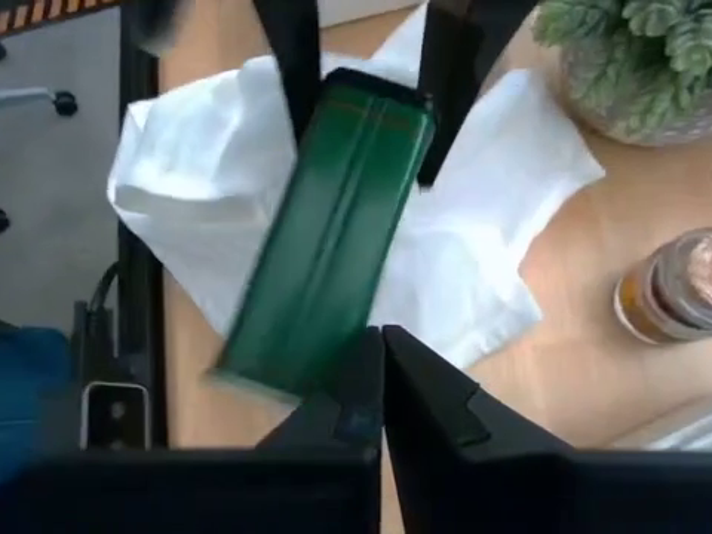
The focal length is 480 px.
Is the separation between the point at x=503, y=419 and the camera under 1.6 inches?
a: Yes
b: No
b: No
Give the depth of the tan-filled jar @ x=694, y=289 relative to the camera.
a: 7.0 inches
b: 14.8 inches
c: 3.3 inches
a: 7.0 inches
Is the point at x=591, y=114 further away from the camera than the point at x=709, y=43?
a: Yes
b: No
a: Yes
